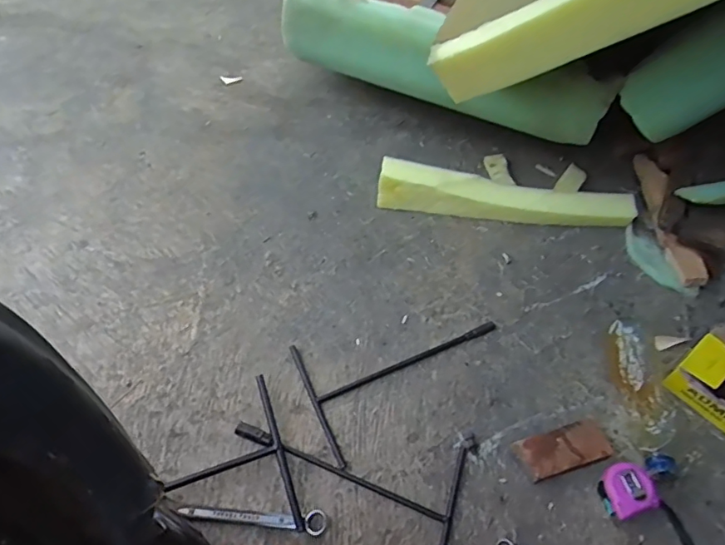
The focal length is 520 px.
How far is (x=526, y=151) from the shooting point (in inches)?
38.10

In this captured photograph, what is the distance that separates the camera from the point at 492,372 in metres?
0.729

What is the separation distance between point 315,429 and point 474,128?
614 millimetres

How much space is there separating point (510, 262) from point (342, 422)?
14.71 inches

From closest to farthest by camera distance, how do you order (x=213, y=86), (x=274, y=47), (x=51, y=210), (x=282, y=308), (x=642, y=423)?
(x=642, y=423) < (x=282, y=308) < (x=51, y=210) < (x=213, y=86) < (x=274, y=47)

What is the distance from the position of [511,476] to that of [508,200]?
0.430m

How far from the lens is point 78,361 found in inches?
28.31

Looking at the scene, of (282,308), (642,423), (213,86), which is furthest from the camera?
(213,86)

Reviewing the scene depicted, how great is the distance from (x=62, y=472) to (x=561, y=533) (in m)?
0.536

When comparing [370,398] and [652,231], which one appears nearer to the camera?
[370,398]

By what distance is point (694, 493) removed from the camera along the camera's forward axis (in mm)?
642

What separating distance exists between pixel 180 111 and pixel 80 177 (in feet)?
0.735

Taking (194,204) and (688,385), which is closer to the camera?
(688,385)

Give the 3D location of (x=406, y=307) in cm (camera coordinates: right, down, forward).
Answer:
(6.5, 5.2, 78.6)

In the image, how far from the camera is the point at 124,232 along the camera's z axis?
2.777 ft

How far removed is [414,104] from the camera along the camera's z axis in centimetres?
99.7

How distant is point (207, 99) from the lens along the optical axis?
3.372ft

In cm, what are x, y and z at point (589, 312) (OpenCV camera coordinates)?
(34.4, 6.0, 79.1)

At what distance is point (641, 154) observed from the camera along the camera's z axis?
94.0 centimetres

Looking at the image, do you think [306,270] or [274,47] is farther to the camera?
[274,47]

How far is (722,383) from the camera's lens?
0.670 meters

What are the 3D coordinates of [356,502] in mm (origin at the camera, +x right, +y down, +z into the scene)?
(-7, 274, 623)

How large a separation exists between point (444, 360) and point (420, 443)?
0.403 feet
